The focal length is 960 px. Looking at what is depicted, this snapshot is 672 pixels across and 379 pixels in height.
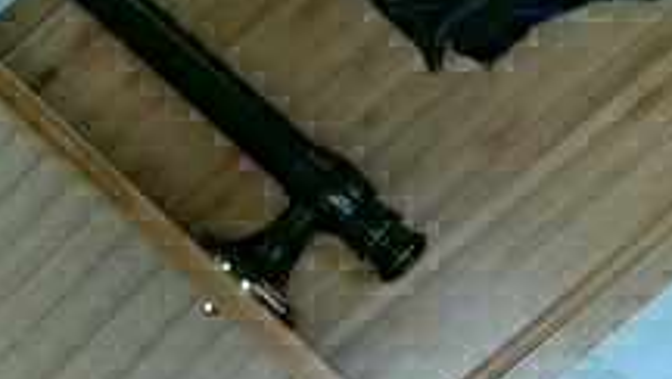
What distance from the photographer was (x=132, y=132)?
44.4 centimetres

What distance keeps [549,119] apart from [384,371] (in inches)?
5.23

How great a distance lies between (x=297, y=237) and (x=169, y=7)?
14.8cm

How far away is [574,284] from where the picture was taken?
1.384ft

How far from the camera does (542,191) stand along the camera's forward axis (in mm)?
429

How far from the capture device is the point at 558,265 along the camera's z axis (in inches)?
16.66

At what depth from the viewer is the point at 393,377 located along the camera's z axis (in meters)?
0.417

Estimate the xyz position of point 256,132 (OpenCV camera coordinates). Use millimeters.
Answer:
(-31, -23, 377)

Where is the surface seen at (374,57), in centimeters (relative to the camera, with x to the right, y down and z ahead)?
(1.7, -6.0, 44.3)

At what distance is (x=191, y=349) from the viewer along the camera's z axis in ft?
1.372

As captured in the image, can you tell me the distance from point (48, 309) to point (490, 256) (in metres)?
0.199

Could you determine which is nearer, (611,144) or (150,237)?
(150,237)

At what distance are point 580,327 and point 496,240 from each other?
0.051 meters

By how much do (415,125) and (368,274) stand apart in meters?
0.071

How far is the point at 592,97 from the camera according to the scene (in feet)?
1.426

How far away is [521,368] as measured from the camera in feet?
1.368

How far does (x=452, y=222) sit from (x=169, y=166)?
0.131m

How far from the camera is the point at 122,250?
0.428 metres

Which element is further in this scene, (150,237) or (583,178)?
(583,178)

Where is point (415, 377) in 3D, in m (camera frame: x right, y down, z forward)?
(0.034, 0.082, 0.417)
